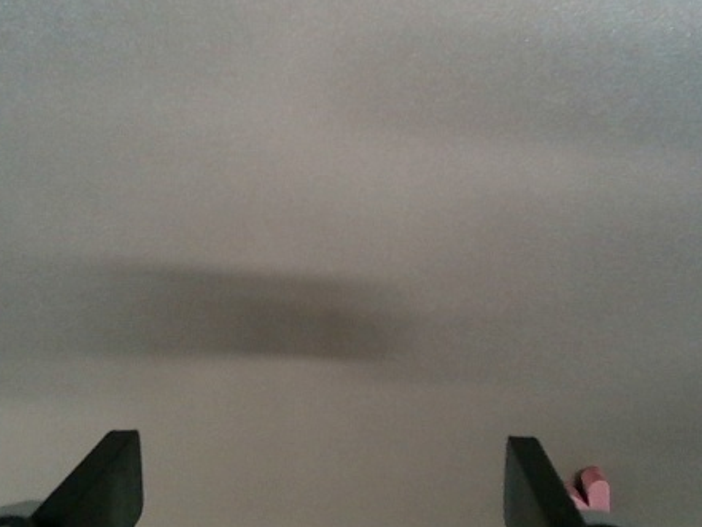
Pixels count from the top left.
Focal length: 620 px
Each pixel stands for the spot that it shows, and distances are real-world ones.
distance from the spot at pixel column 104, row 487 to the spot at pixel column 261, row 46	12.6 cm
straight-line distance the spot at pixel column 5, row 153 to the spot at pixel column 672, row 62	21.3 cm
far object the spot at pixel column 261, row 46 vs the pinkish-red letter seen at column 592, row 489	the pinkish-red letter seen at column 592, row 489
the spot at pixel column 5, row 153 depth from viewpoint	19.5 cm
